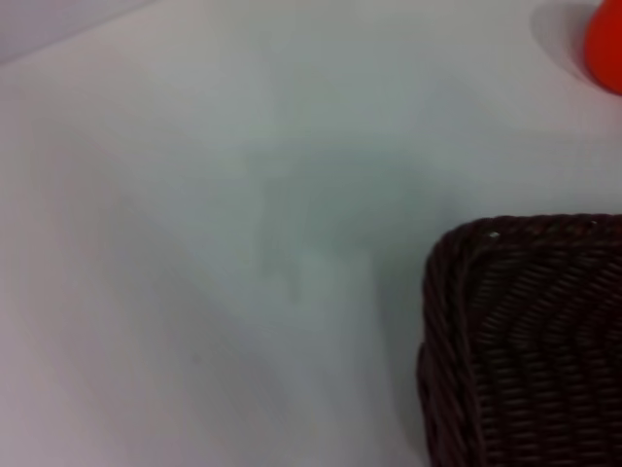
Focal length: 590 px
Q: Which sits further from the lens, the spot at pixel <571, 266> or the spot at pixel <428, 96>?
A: The spot at pixel <428, 96>.
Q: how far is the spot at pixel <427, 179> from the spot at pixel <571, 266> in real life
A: 121 mm.
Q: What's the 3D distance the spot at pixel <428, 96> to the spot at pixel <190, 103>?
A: 172 mm.
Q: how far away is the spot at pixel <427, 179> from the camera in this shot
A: 407 mm.
